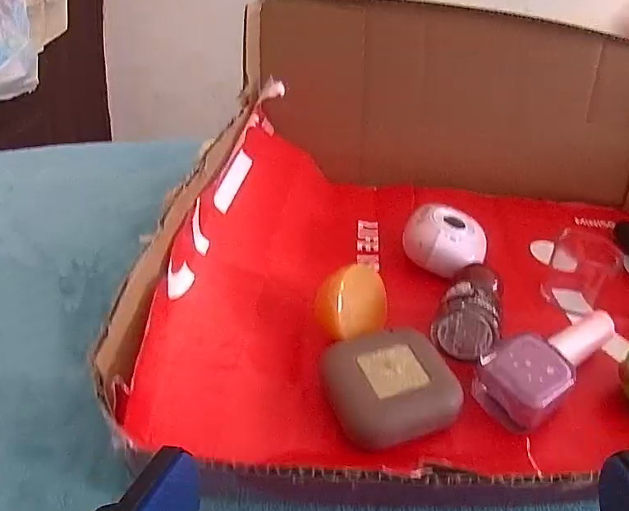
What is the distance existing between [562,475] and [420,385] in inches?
2.69

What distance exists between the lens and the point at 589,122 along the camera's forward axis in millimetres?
323

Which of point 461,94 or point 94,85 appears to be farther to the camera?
point 94,85

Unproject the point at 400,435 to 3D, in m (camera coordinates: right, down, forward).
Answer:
(0.030, 0.065, 0.172)

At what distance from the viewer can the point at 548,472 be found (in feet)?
0.539

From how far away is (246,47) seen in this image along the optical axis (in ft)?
0.962

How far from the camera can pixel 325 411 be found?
0.194 metres

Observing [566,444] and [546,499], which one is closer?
[546,499]

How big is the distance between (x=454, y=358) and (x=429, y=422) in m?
0.049

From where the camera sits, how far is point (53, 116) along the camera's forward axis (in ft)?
3.576

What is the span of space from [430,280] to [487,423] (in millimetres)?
97

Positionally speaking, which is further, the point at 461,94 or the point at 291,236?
the point at 461,94

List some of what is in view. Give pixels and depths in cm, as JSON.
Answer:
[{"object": "orange egg", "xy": [350, 303], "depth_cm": 21.0}, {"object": "purple nail-polish bottle", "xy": [537, 372], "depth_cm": 18.3}, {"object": "brown square compact", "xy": [391, 380], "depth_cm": 18.4}, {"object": "dark glitter jar", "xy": [469, 313], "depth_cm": 20.4}]

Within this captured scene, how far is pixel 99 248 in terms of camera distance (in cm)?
30.6

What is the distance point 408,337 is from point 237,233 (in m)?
0.105

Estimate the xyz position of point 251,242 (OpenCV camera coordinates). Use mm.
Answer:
(-32, -7, 259)

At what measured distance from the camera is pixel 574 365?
0.195 meters

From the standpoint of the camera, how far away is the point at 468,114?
334 millimetres
